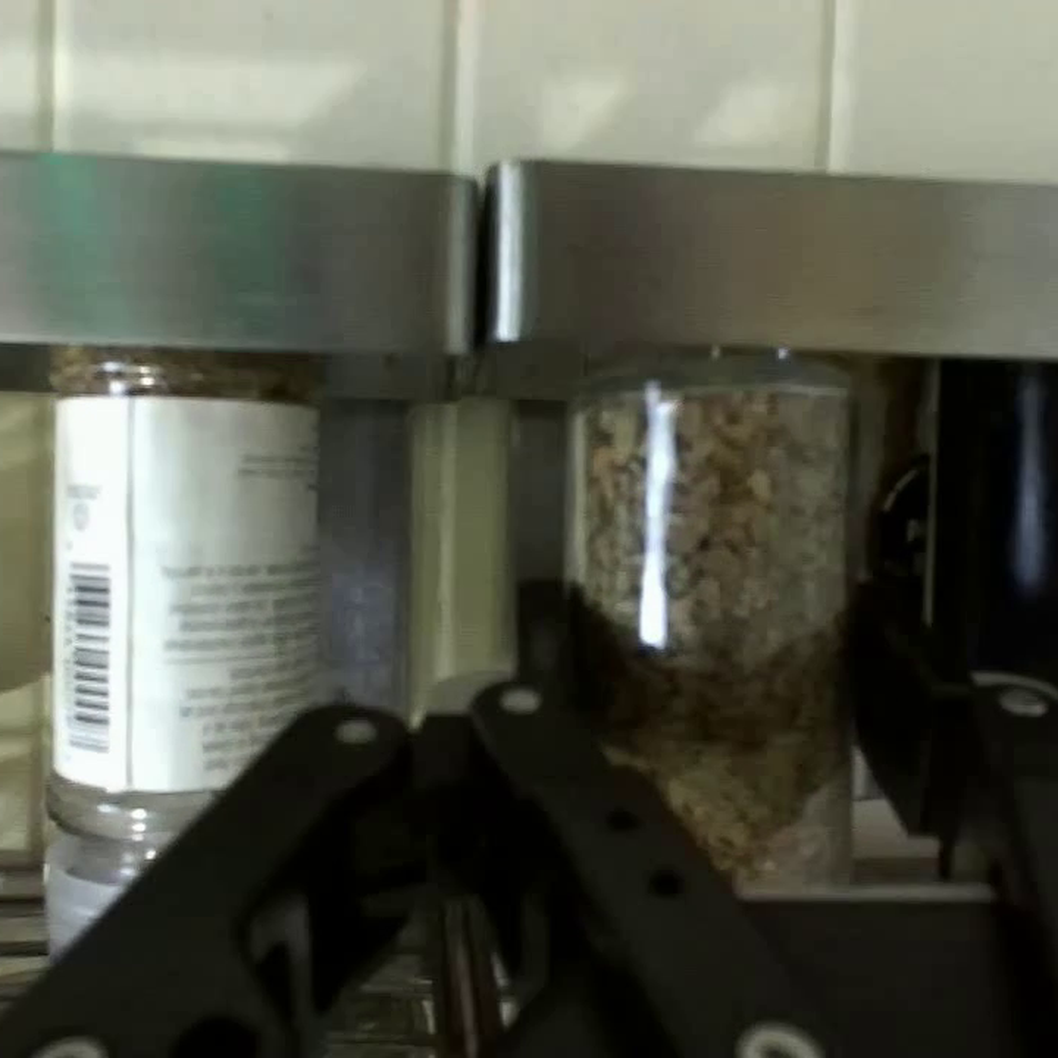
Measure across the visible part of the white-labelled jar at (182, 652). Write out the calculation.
Real size ≈ 4.0 cm
Edges: (52, 649), (320, 656)
Size in pixels = √((320 - 52)² + (656 - 649)²) = 268 px
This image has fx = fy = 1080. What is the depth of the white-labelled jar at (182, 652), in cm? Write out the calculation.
Distance from the camera = focal length × real size / size in pixels = 1080 × 4.0 / 268 = 16.1 cm
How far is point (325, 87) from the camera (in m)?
0.226
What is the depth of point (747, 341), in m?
0.150
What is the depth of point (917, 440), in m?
0.201
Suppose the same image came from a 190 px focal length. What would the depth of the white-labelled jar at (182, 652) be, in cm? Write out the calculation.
Distance from the camera = focal length × real size / size in pixels = 190 × 4.0 / 268 = 2.8 cm
